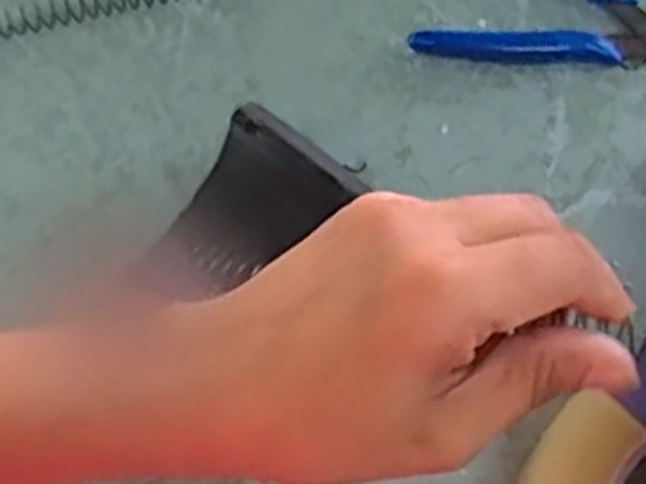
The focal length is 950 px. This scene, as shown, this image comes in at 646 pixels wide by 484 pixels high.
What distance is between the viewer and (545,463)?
0.315 m

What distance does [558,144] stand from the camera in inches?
15.97

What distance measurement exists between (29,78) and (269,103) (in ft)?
0.351

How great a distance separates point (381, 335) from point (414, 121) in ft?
0.714

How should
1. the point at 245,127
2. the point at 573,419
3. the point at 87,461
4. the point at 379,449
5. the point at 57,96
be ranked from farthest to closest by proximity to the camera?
1. the point at 57,96
2. the point at 245,127
3. the point at 573,419
4. the point at 87,461
5. the point at 379,449

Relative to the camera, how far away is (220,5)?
17.52 inches

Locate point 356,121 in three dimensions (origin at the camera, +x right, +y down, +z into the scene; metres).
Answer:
(0.015, -0.053, 0.418)

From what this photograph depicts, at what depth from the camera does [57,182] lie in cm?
42.2

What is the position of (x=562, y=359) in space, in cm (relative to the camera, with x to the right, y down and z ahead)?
(6.1, 3.0, 23.9)

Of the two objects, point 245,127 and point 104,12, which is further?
point 104,12

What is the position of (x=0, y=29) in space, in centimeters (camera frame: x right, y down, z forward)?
(-14.5, -9.6, 45.0)

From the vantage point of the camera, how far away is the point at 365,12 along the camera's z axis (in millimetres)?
436

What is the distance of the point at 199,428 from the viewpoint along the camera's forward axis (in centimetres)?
23.1

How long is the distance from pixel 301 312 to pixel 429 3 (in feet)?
0.823

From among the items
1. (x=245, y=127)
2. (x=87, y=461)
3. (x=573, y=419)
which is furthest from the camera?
(x=245, y=127)

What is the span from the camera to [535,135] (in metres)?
0.408

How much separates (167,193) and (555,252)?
9.18 inches

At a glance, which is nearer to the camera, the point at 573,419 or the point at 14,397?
the point at 14,397

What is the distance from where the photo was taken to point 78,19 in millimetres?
447

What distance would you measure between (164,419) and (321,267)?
0.174ft

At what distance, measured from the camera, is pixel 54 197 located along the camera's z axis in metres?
0.421

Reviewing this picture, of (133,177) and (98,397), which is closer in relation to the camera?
(98,397)

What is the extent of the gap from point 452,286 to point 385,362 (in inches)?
0.91
